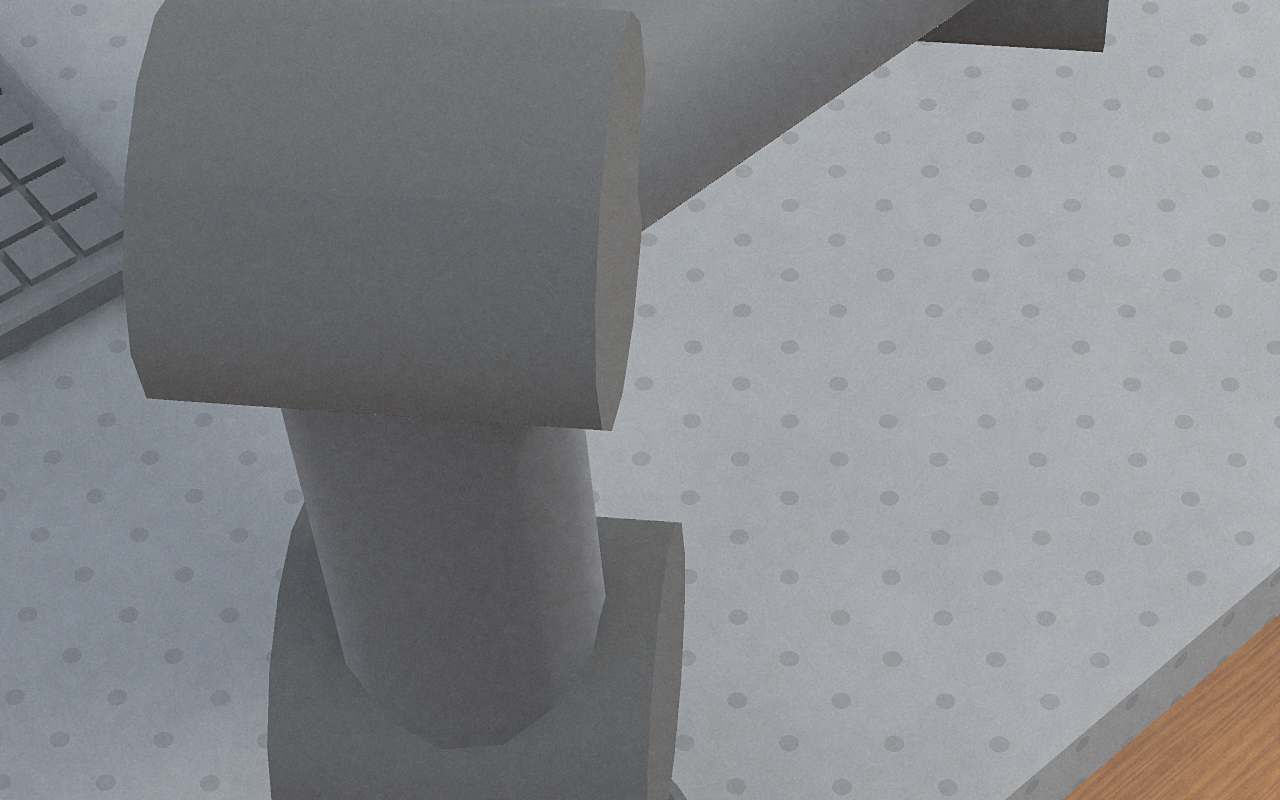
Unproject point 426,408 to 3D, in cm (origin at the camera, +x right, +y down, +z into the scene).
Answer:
(-4.1, 0.2, 76.4)

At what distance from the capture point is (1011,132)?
1.243 m

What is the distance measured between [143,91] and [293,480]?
0.423 meters

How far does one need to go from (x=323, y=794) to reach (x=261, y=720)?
173mm

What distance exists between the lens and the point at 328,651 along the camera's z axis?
0.924 m

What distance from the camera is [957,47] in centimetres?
126.8

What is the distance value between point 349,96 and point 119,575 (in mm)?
422

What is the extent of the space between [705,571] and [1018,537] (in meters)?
0.091

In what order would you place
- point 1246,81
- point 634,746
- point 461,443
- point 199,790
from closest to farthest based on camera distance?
point 461,443 → point 634,746 → point 199,790 → point 1246,81

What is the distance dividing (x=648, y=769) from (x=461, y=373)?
19.7 cm

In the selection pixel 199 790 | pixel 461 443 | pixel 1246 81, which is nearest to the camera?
pixel 461 443

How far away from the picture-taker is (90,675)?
1.116 metres

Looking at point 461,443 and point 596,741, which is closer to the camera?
point 461,443

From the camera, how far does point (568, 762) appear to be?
920 millimetres

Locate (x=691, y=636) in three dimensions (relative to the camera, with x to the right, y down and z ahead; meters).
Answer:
(0.015, 0.067, 1.119)

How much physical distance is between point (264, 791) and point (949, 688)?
0.632 feet

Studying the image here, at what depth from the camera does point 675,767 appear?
109.0 cm

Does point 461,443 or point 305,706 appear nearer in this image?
point 461,443

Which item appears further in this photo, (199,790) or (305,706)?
(199,790)

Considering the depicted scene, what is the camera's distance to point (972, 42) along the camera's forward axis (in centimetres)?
99.2

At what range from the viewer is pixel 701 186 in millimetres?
840

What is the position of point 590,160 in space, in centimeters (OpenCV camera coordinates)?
(-0.9, -4.5, 73.5)

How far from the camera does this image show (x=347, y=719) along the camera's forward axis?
3.031 ft
